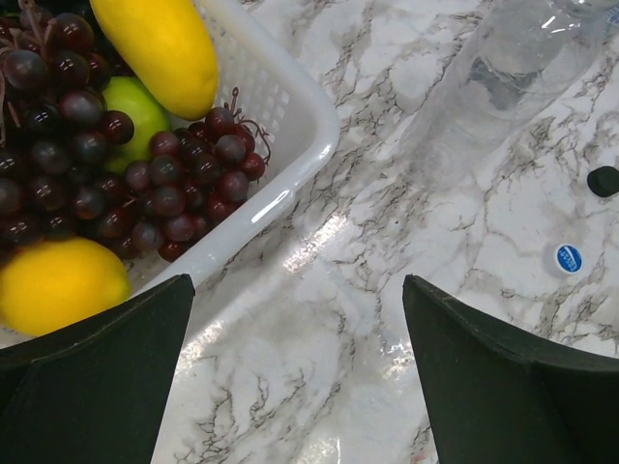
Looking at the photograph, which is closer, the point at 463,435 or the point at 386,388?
the point at 463,435

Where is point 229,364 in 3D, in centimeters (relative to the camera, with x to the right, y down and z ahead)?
(-6.2, 9.6, 28.2)

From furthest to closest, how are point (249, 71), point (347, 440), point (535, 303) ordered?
point (535, 303) > point (347, 440) > point (249, 71)

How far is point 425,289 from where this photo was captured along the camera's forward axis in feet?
0.409

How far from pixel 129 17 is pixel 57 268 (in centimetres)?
15.4

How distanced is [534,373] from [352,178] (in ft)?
0.940

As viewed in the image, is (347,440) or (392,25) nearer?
(347,440)

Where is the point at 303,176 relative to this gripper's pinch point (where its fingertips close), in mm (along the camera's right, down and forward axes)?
(1, -53, 69)

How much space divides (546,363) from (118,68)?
0.289 meters

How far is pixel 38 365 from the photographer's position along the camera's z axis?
0.068 meters

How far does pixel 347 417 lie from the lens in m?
0.285

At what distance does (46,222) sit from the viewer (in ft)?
0.705

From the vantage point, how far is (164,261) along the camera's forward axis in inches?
10.83

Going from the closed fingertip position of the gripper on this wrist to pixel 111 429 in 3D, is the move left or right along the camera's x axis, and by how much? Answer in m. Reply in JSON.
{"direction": "left", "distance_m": 0.043}

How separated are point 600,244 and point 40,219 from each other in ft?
1.495

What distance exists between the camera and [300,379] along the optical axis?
28.7cm

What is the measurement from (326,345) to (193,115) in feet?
0.644

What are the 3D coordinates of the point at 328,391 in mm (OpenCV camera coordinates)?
(12, 118, 288)

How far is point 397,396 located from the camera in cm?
29.5

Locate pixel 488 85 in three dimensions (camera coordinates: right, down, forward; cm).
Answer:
(10.1, -8.7, 21.6)

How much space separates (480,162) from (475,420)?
1.069 feet

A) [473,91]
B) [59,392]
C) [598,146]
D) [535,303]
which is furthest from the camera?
[598,146]

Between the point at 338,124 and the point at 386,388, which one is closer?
the point at 338,124

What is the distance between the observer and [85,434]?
0.082m

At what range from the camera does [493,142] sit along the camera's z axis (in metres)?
0.256

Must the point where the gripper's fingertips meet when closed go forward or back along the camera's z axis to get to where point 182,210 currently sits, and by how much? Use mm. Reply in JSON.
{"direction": "forward", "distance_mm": 88}

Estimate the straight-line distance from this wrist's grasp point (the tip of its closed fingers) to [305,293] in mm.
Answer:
158
